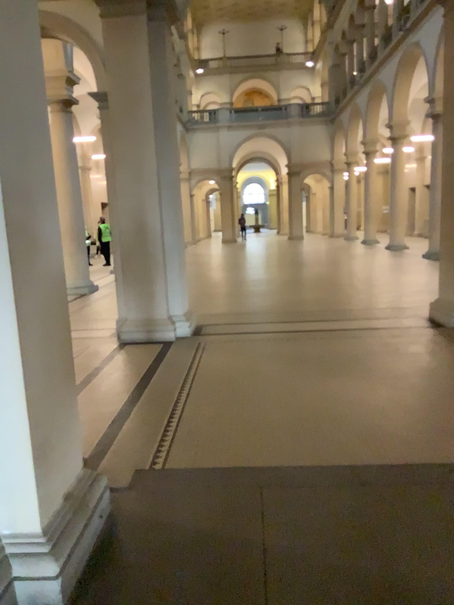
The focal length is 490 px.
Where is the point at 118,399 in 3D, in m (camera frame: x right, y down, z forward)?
(-0.92, 0.89, 4.23)

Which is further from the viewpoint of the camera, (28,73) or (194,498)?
(194,498)

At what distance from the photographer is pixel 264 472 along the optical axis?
9.73 feet

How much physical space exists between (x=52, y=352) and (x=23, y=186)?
2.45 ft

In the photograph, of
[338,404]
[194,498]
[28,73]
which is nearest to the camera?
[28,73]

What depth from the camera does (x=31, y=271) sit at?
2025 mm

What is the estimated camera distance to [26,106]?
196cm

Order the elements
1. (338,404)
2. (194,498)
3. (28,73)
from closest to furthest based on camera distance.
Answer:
(28,73)
(194,498)
(338,404)

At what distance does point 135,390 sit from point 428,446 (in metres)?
2.48

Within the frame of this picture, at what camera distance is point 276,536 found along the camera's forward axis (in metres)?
2.38

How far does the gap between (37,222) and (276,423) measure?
233 centimetres

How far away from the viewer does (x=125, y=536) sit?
244cm

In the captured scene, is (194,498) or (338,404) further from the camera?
(338,404)

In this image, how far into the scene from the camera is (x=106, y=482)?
289 centimetres

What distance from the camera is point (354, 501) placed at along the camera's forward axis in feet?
8.66

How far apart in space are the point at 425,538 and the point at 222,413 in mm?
1832

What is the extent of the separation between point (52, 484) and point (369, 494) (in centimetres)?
165

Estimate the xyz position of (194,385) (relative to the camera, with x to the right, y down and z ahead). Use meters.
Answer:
(-0.29, 0.82, 4.52)

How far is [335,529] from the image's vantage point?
95.0 inches

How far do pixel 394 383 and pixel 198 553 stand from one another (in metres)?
2.67

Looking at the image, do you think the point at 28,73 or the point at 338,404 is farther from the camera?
the point at 338,404

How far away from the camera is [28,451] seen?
2.01m

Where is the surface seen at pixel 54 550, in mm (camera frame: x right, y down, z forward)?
(-725, 1076, 2086)
